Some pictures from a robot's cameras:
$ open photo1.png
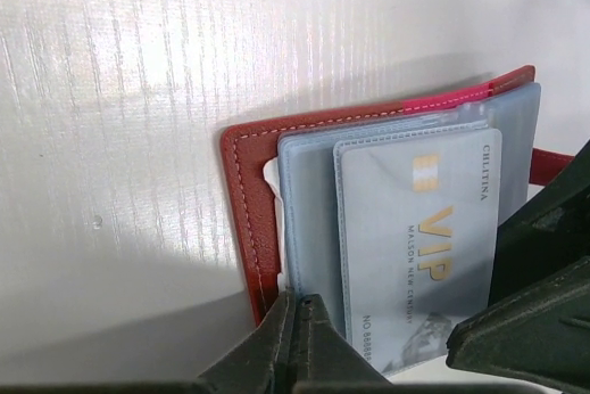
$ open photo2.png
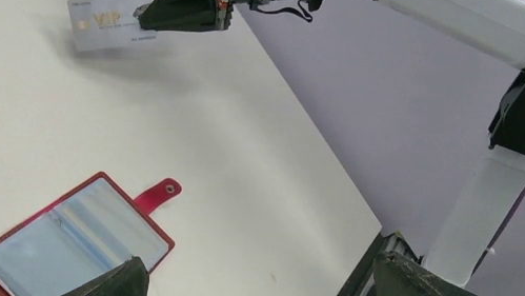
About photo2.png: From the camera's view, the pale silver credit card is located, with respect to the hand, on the left.
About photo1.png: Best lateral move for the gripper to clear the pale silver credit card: left.
